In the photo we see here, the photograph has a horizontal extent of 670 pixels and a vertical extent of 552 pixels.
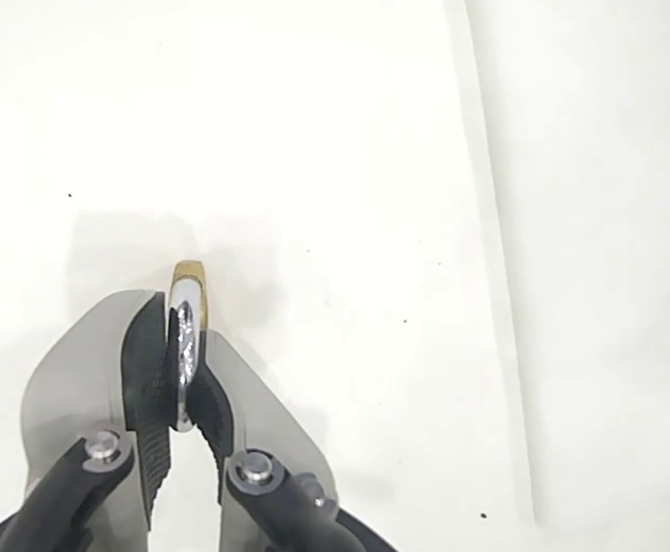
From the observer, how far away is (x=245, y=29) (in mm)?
165

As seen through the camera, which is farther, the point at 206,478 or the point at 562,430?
the point at 562,430

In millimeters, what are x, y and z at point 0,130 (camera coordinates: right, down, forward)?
(-102, -48, 144)

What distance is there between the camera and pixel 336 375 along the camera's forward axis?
18.3cm

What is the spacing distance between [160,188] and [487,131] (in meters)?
0.108

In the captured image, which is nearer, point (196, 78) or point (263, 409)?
point (263, 409)

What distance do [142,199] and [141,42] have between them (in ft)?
0.155

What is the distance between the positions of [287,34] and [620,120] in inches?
4.55

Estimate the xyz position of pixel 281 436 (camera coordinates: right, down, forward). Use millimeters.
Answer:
(-10, 32, 100)

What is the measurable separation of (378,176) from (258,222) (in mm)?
42

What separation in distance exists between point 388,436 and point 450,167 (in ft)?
0.311

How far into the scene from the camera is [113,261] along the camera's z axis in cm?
15.8

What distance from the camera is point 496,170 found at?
0.191 m

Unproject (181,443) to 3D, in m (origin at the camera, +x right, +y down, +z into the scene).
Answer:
(-0.053, 0.059, 0.169)

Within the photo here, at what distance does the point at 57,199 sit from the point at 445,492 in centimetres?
17.5

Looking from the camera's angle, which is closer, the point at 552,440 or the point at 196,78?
the point at 196,78

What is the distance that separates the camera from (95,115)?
6.02 inches

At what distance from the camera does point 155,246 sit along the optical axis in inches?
6.35

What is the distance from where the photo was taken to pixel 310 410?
0.595ft

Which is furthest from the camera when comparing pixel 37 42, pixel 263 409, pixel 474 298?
pixel 474 298

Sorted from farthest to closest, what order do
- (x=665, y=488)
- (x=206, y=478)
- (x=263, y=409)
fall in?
(x=665, y=488)
(x=206, y=478)
(x=263, y=409)

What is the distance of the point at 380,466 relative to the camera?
0.191m

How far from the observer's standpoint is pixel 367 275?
183mm
